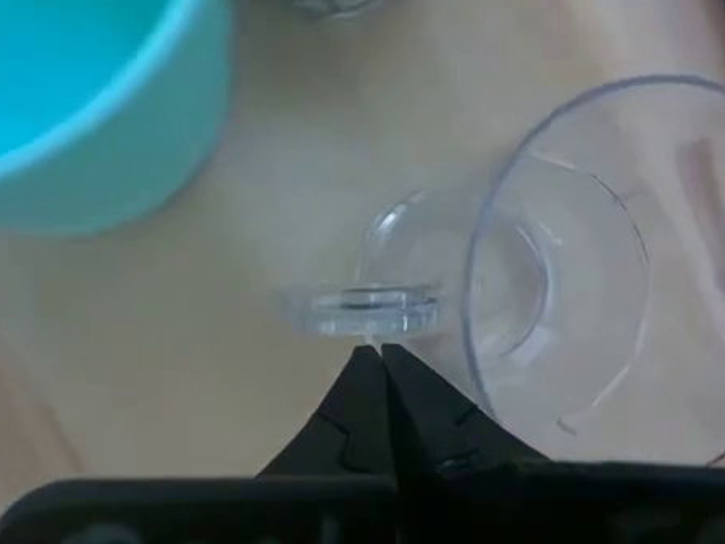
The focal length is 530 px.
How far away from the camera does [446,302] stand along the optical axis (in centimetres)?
21.4

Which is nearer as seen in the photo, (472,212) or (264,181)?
(264,181)

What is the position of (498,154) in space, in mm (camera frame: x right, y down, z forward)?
(54, -48, 218)

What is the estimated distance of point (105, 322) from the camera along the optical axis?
18.2 cm

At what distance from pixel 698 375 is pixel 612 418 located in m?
0.045

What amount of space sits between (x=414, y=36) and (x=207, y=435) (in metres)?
0.173

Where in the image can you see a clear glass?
(595, 273)

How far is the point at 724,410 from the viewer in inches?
9.67

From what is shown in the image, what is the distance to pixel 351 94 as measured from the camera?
203 millimetres

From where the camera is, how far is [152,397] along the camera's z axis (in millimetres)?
186

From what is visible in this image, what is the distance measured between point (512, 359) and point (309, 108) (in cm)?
13.0

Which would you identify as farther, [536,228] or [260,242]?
[536,228]

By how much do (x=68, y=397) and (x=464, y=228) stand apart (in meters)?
0.163

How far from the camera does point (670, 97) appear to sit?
0.238m

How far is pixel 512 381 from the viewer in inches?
8.75

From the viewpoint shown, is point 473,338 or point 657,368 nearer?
point 473,338

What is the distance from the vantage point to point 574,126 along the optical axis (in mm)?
226

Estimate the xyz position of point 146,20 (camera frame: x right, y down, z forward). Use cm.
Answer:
(-7.7, -8.9, 18.0)
